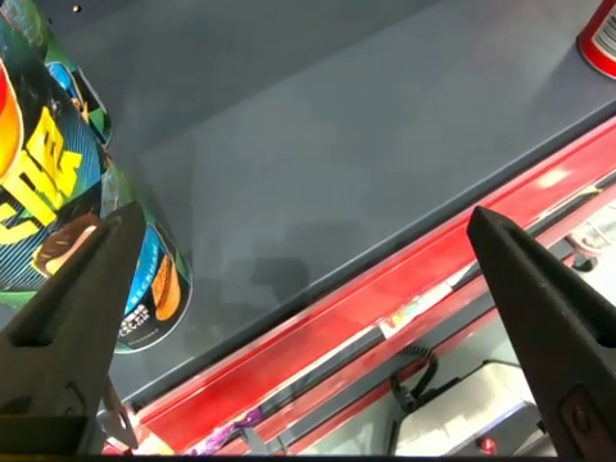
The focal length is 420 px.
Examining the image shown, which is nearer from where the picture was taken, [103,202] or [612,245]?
[103,202]

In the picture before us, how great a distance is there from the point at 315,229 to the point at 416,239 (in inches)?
2.19

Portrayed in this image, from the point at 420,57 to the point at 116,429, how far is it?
0.953 feet

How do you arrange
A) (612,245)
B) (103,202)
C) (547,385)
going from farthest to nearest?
(612,245), (103,202), (547,385)

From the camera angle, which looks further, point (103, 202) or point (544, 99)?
point (544, 99)

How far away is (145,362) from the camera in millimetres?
205

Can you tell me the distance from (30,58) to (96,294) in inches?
2.41

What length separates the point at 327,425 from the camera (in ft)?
3.083

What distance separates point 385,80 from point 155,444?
0.846 ft

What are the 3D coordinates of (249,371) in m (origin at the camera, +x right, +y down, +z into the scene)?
(-0.030, 0.072, 0.214)

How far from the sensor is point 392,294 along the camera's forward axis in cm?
23.9

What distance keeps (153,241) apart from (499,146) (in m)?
0.205

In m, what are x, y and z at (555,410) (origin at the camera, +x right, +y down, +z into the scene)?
(0.051, 0.037, 0.091)

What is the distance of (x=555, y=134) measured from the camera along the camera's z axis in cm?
26.2

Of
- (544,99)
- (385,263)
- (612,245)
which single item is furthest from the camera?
(612,245)

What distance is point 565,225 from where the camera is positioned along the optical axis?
726 mm

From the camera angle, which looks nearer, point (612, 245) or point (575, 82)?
point (575, 82)

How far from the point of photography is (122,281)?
106 mm

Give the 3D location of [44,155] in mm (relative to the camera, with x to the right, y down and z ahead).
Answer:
(-66, -19, 102)

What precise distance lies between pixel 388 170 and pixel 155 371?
169 millimetres

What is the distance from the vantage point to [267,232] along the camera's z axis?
237mm

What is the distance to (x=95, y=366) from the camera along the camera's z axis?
0.088 m

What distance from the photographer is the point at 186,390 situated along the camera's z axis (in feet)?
0.661
